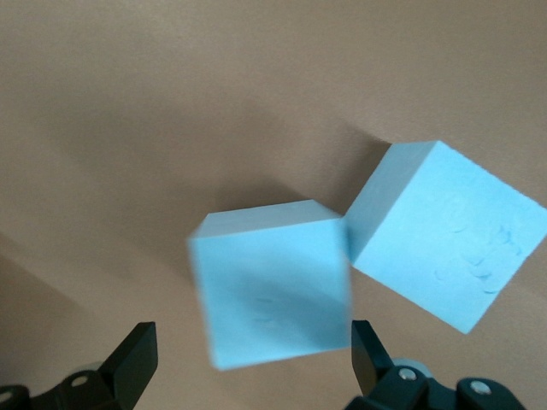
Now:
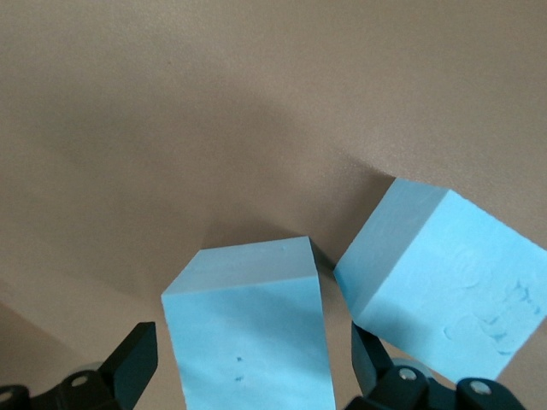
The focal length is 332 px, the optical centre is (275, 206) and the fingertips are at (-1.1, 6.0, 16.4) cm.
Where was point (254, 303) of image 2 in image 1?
[274, 245]
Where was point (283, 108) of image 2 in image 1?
[285, 79]
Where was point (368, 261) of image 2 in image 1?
[366, 215]
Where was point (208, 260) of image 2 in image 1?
[223, 218]
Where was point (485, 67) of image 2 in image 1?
[474, 38]
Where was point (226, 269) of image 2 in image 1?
[244, 221]
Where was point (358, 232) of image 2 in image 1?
[357, 195]
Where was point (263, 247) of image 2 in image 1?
[272, 207]
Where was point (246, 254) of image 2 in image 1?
[258, 212]
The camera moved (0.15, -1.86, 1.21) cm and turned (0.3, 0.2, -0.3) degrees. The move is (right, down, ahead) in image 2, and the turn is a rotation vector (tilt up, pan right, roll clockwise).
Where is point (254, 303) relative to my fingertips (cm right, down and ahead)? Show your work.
In image 1: (274, 245)
Lens distortion: small
With the camera's turn undone = (274, 245) rotated by (-0.3, -0.2, 0.3) degrees = (273, 247)
Parallax in y = 247 − 303 = -56 px
Pixels from centre = 247 − 206 = 41 px
Depth = (focal length × move down − pixels from centre × move ahead) ÷ parallax = (332 × (-1.86) − 41 × 1.21) ÷ (-56) = (-617.52 − 49.61) ÷ (-56) = -667.13 ÷ (-56) = 11.9 cm
Right of the camera = (x − centre x) × depth ÷ focal length = (254 − 275) × 11.9 ÷ 332 = -0.8 cm
Down from the camera = (y − centre y) × depth ÷ focal length = (303 − 206) × 11.9 ÷ 332 = 3.5 cm
Offset = (right, down, depth) − fingertips = (-0.8, 3.5, 11.9) − (-1.1, 6.0, 16.4) = (0.3, -2.5, -4.5) cm
Is that point where the fingertips would close? no
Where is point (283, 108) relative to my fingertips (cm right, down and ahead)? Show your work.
In image 1: (285, 79)
Lens distortion: small
With the camera's turn undone = (285, 79) rotated by (-0.3, -0.2, 0.3) degrees = (284, 81)
Parallax in y = 81 − 108 = -27 px
Pixels from centre = 81 − 206 = -125 px
Depth = (focal length × move down − pixels from centre × move ahead) ÷ parallax = (332 × (-1.86) − (-125) × 1.21) ÷ (-27) = (-617.52 − (-151.25)) ÷ (-27) = -466.27 ÷ (-27) = 17.3 cm
Right of the camera = (x − centre x) × depth ÷ focal length = (283 − 275) × 17.3 ÷ 332 = 0.4 cm
Down from the camera = (y − centre y) × depth ÷ focal length = (108 − 206) × 17.3 ÷ 332 = -5.1 cm
Offset = (right, down, depth) − fingertips = (0.4, -5.1, 17.3) − (-1.1, 6.0, 16.4) = (1.5, -11.1, 0.9) cm
Is that point where the fingertips would close? no
